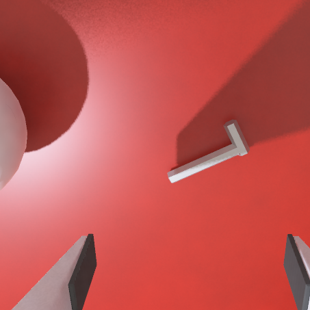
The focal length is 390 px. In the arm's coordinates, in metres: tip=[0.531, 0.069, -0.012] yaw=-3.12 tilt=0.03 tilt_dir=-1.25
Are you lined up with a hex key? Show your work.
Hex key: pixel (215, 156)
Where the gripper would land: (191, 184)
Gap right in the picture ≈ 0.012 m
Gap up in the picture ≈ 0.020 m
Picture right, in the arm's axes = (cos(yaw), sin(yaw)) = (cos(-3.12), sin(-3.12)) = (-1.000, -0.022)
Picture up, in the arm's axes = (-sin(yaw), cos(yaw)) = (0.022, -1.000)
Move = gap right × picture right + gap up × picture up = 0.012 × (-1.000, -0.022) + 0.020 × (0.022, -1.000) = (-0.012, -0.020) m
New position = tip + move = (0.531, 0.069) + (-0.012, -0.020) = (0.519, 0.049) m
Distance to move = √((-0.012)² + (-0.020)²) = 0.023 m
Lined up (within 0.02 m)? 0.023 ≥ 0.02, so no
